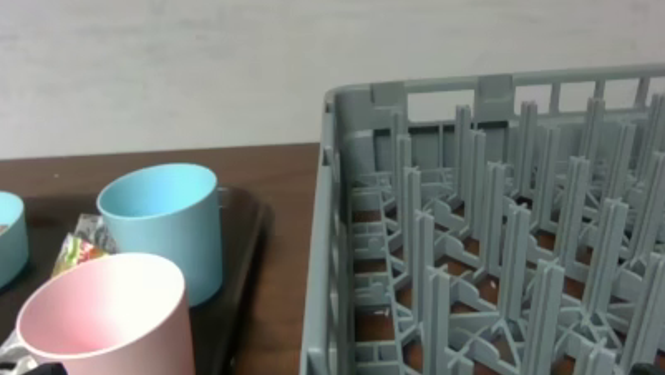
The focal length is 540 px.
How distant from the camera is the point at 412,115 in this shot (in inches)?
21.29

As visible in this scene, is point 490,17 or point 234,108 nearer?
point 490,17

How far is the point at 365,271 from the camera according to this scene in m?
0.390

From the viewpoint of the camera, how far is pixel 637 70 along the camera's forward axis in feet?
1.506

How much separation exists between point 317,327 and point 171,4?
0.469m

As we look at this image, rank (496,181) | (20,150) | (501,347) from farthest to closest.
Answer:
(20,150) → (496,181) → (501,347)

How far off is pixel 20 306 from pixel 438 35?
0.452 m

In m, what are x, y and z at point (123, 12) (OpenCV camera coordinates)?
(-0.219, -0.183, 0.580)

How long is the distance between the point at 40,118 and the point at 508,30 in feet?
1.759

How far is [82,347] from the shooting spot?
282 mm

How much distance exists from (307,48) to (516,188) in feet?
0.872

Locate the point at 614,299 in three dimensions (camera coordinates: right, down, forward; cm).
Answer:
(18.3, 7.3, 33.8)

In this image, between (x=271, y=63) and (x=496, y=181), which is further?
(x=271, y=63)

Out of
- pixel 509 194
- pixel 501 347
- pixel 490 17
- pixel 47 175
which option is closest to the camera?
pixel 501 347

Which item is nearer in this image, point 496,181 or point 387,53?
point 496,181

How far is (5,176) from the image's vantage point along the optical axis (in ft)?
2.035

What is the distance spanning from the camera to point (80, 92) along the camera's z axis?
0.623 m

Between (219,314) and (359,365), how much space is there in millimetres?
114

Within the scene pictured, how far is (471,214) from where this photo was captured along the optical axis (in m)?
0.430

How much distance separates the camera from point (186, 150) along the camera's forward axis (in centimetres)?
64.1

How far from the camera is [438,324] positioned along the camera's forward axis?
26.9cm

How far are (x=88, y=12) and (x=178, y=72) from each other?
107 mm

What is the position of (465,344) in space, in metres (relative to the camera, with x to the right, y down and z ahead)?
(0.076, 0.090, 0.301)
